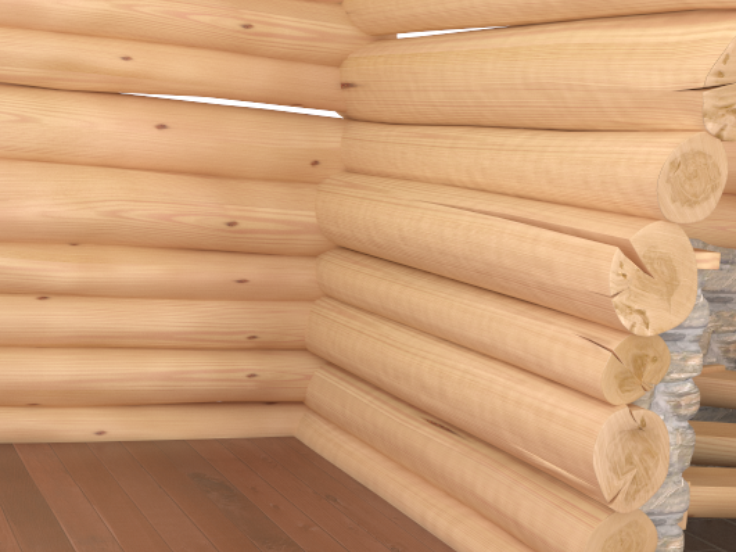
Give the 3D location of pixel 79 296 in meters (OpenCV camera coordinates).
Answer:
(-1.62, 0.11, 7.08)

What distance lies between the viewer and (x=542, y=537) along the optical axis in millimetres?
5109

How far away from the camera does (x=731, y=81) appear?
4.41 meters

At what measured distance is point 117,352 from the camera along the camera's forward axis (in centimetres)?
720

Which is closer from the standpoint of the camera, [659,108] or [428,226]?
[659,108]

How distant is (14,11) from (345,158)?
6.74ft

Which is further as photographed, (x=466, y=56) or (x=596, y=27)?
(x=466, y=56)

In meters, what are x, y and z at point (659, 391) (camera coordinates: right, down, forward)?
(1.19, 0.47, 4.99)

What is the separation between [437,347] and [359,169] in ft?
5.24

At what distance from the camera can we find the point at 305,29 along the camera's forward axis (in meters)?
7.24

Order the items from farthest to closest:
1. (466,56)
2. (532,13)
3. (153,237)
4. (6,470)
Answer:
(153,237) > (6,470) > (466,56) > (532,13)

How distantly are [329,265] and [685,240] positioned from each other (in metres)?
3.00

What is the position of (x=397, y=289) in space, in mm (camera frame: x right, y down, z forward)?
(156, 69, 6514)

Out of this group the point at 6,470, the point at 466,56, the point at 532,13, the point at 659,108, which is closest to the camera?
the point at 659,108

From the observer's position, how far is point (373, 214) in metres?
6.59

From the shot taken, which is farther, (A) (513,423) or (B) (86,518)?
(B) (86,518)

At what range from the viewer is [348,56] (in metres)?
7.42

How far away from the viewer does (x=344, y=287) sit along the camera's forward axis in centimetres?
714

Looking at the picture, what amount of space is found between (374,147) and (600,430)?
2.83m

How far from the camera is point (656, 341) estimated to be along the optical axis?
15.9ft

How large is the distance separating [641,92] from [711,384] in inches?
87.0

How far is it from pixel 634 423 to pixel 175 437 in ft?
11.0

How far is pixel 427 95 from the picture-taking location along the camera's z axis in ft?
21.0
